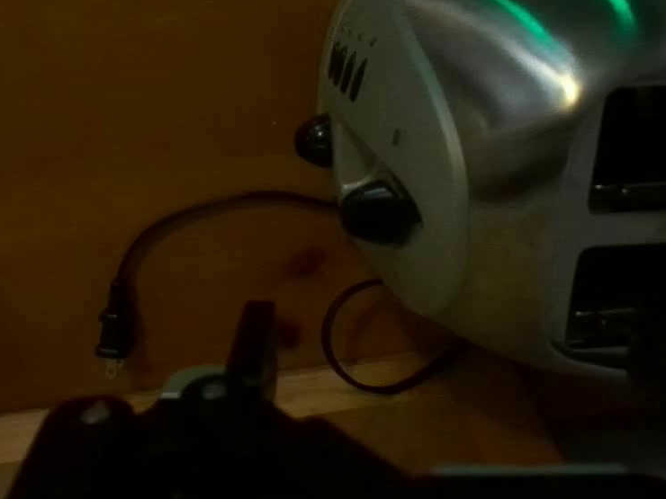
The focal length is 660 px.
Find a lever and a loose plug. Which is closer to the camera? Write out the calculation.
Lever: pixel (381, 210), depth: about 21.3 cm
Loose plug: pixel (116, 332), depth: about 38.6 cm
Depths: 21.3 < 38.6
Closer to the camera: lever
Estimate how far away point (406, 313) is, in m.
0.424
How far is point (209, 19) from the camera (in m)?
0.329
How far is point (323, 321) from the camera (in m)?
0.420
